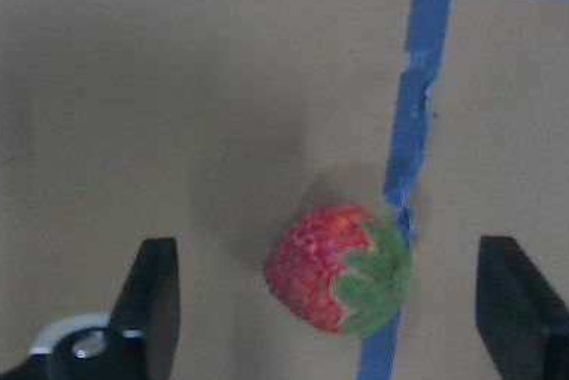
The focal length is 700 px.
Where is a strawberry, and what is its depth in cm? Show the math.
Location: (336, 268)
Edges: (286, 231), (398, 306)
Size in pixels = √((398 − 286)² + (306 − 231)²) = 135 px
Real size ≈ 3.2 cm
Distance = focal length × real size ÷ size in pixels = 700 × 3.2 ÷ 135 = 16.6 cm
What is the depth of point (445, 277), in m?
0.19
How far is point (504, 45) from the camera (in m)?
0.17
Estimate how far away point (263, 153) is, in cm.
18.3
